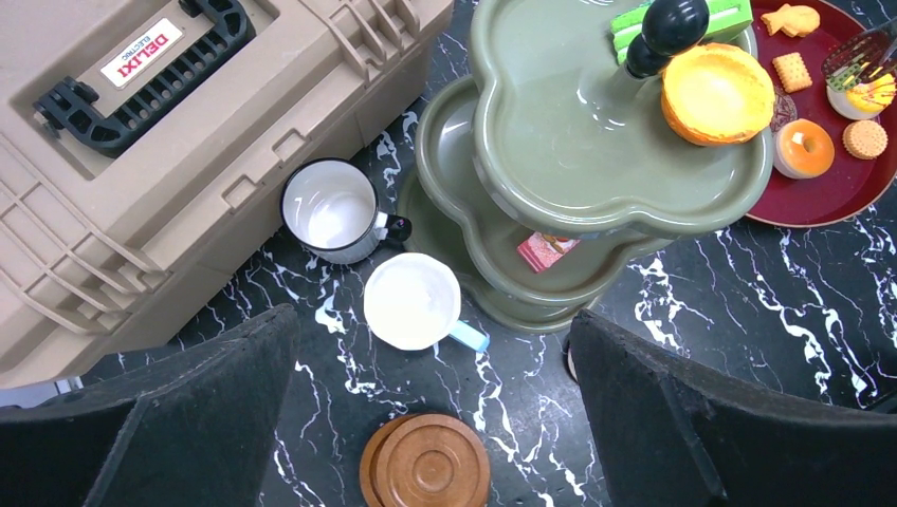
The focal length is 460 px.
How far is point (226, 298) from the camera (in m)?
0.491
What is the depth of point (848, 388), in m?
0.506
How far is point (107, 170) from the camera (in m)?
0.287
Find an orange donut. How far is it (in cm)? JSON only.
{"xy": [805, 145], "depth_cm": 51.5}
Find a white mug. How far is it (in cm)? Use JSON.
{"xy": [337, 222], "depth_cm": 45.7}
